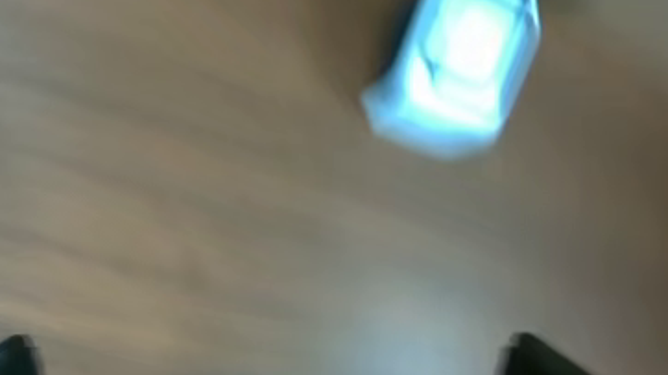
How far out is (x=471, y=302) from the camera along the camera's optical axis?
511mm

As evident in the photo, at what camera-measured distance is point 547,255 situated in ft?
1.817

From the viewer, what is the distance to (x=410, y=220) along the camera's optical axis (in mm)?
486

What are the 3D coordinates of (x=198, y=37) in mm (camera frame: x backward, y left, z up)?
(-406, 95, 104)

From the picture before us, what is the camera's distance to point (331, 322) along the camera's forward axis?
44.9 centimetres

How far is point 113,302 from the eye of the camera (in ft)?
1.229

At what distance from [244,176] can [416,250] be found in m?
0.155

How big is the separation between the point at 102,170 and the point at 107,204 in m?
0.022

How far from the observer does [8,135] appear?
1.137 ft

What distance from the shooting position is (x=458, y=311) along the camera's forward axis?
505 mm

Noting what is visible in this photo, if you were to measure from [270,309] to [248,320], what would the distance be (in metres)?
0.018

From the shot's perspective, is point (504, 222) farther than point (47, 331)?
Yes

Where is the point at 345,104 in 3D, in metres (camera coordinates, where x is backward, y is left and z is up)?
(-0.461, -0.008, 0.064)

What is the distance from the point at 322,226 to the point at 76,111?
191 millimetres

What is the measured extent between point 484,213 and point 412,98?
5.67 inches

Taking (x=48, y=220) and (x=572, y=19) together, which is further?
(x=572, y=19)

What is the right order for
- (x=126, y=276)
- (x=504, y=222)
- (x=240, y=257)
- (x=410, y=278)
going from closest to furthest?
(x=126, y=276) → (x=240, y=257) → (x=410, y=278) → (x=504, y=222)

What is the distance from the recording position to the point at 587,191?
0.581 m

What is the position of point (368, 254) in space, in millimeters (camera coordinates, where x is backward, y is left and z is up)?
(-466, -25, -50)

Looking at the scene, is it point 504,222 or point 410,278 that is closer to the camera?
point 410,278

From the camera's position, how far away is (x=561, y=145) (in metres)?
0.569

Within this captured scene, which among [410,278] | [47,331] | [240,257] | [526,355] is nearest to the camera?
[526,355]

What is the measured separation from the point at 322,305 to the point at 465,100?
182mm
